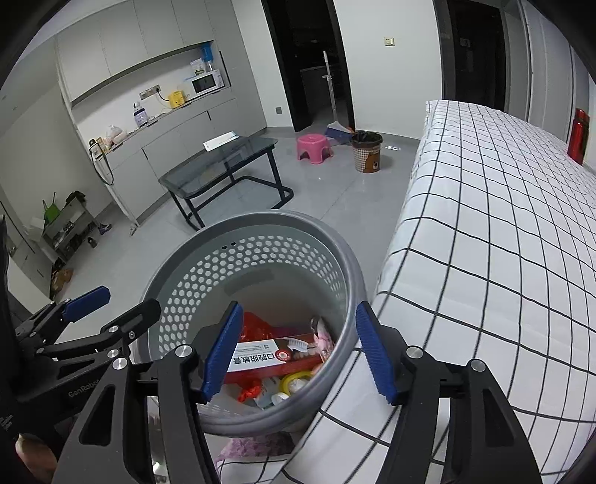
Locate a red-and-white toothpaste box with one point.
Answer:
(276,357)

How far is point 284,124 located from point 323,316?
286.8cm

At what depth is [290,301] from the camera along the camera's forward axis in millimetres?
391

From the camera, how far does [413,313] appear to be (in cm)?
14.2

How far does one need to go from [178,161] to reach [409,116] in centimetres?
232.2

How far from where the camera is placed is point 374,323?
0.10 m

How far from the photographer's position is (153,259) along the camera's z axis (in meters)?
1.46

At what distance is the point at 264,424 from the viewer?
0.418ft

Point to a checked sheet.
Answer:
[503,223]

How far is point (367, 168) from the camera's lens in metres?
1.59

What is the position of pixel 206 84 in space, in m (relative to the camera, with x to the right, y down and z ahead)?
(-1.007, -1.841, 1.819)

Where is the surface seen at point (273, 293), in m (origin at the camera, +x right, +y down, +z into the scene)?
(-0.044, 0.067, 0.386)

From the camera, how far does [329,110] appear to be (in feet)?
9.07

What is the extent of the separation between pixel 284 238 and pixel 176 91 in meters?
2.60

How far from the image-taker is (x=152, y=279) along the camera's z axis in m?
0.25

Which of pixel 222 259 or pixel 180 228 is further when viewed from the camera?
pixel 180 228

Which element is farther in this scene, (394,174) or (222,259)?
(394,174)

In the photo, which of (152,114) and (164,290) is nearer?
(164,290)

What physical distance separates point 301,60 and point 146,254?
2705mm
